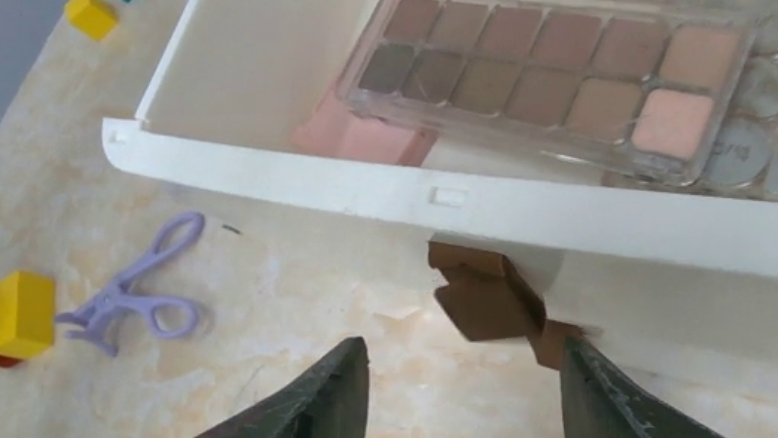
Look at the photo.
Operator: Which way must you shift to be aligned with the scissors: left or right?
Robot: Relative to the gripper, the scissors are on the left.
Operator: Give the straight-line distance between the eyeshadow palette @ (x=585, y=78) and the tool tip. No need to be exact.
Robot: Measured at the fingertips, my distance to the eyeshadow palette @ (x=585, y=78) is 9 centimetres.
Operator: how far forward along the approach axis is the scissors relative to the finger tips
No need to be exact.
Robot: The along-axis distance from the fingertips to the scissors works out to 15 centimetres.
